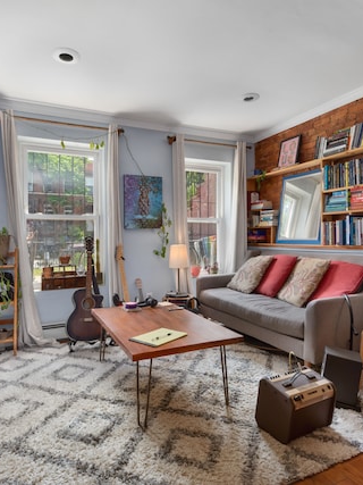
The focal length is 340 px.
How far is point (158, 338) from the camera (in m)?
1.98
